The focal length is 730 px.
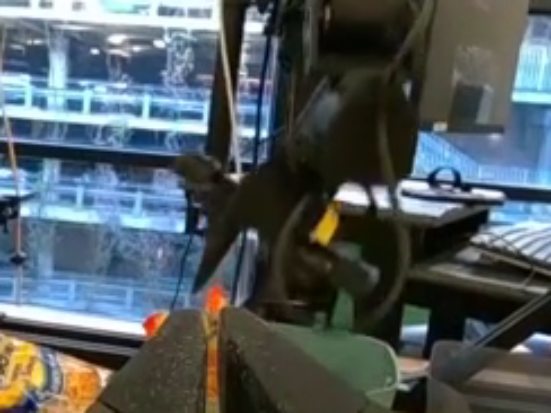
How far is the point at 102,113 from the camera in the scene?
332.0cm

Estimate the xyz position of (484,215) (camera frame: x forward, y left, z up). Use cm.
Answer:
(142.0, -36.7, -1.7)

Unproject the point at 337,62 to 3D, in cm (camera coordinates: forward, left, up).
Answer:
(52.4, -4.0, 10.0)

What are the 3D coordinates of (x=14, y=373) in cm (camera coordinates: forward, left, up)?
(58.3, 21.8, -14.0)

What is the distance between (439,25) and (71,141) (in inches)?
100.78

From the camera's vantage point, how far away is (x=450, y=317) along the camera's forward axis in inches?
45.72

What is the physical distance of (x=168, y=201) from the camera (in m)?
3.383

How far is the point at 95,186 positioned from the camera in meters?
3.354

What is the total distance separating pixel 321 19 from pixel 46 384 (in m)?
0.361

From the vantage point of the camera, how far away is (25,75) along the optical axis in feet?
10.712

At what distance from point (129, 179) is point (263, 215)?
2913mm

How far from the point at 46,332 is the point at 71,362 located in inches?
6.38

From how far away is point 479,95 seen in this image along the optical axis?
129.2 centimetres

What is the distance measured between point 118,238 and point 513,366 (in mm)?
2835

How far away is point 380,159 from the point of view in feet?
1.611

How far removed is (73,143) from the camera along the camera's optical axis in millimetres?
3324

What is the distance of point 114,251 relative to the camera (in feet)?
11.121
